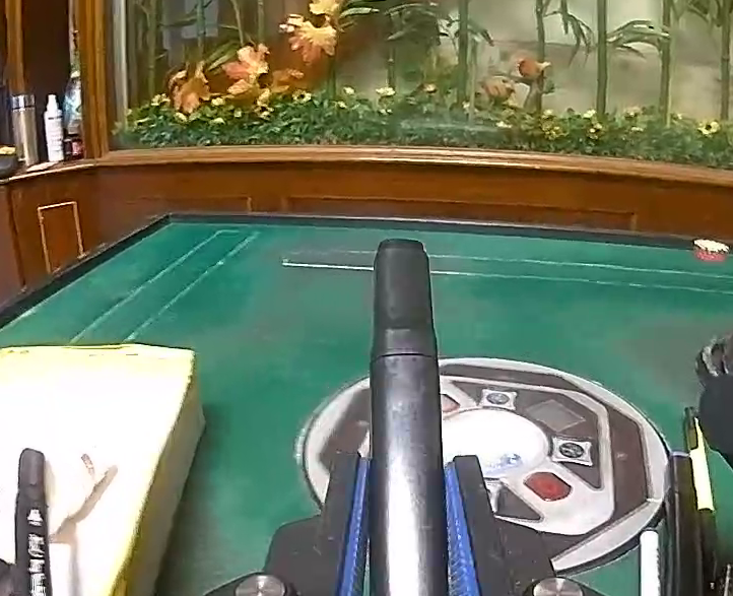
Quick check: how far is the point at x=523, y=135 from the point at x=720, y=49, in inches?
~20.8 in
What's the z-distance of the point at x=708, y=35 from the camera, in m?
1.179 m.
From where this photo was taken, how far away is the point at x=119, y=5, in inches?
It's roughly 53.5 in from the lens.
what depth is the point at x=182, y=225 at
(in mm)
Its depth is about 723 mm.
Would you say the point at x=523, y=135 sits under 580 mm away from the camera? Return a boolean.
false
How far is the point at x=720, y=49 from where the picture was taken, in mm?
Around 1185 mm.
